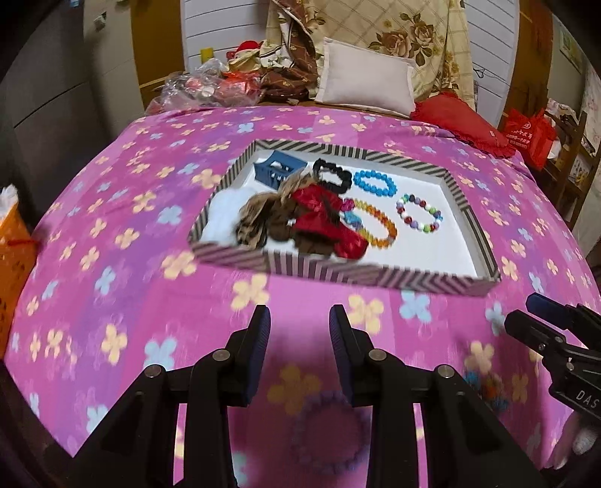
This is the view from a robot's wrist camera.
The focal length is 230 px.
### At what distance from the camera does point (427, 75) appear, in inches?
Roughly 27.4 inches

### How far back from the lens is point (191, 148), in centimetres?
Roughly 41.7 centimetres

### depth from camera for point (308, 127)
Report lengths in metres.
Roughly 0.481 metres

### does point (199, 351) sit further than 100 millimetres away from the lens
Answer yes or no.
Yes

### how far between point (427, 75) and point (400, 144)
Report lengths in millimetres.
Roughly 706 millimetres

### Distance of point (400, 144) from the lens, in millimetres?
Roughly 440 millimetres

